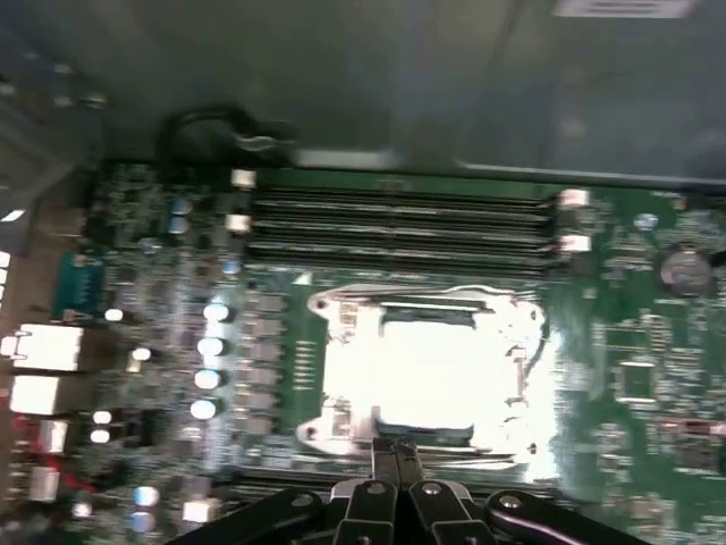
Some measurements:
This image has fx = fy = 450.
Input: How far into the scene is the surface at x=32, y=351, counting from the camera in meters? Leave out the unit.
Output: 0.171
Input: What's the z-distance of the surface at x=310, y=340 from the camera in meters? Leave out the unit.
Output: 0.198
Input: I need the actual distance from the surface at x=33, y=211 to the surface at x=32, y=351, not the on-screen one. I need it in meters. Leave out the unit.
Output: 0.055
